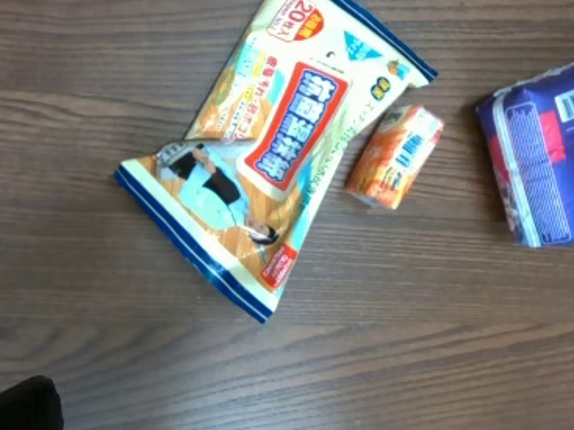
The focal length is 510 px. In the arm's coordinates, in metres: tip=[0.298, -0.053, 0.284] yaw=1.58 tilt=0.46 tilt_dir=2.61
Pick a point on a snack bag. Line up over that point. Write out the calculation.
Snack bag: at (227, 188)
Where the gripper would land: (221, 255)
Error right in the image ≈ 0.004 m
Error up in the image ≈ 0.043 m
Image right, in the arm's axes = (cos(yaw), sin(yaw)) = (cos(1.58), sin(1.58)) = (-0.009, 1.000)
Image up, in the arm's axes = (-sin(yaw), cos(yaw)) = (-1.000, -0.009)
Move = error right × image right + error up × image up = 0.004 × (-0.009, 1.000) + 0.043 × (-1.000, -0.009) = (-0.043, 0.004) m
New position = tip + move = (0.298, -0.053) + (-0.043, 0.004) = (0.255, -0.049) m
Length of the move = √((-0.043)² + 0.004²) = 0.043 m
Lined up before the move (within 0.02 m)? 0.043 ≥ 0.02, so no
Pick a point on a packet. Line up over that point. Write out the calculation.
Packet: at (551, 118)
Where the gripper would land: (221, 255)
Error right in the image ≈ 0.237 m
Error up in the image ≈ 0.098 m
Image right, in the arm's axes = (cos(yaw), sin(yaw)) = (cos(1.58), sin(1.58)) = (-0.009, 1.000)
Image up, in the arm's axes = (-sin(yaw), cos(yaw)) = (-1.000, -0.009)
Move = error right × image right + error up × image up = 0.237 × (-0.009, 1.000) + 0.098 × (-1.000, -0.009) = (-0.100, 0.236) m
New position = tip + move = (0.298, -0.053) + (-0.100, 0.236) = (0.198, 0.183) m
Length of the move = √((-0.100)² + 0.236²) = 0.256 m
Lined up before the move (within 0.02 m)? 0.256 ≥ 0.02, so no
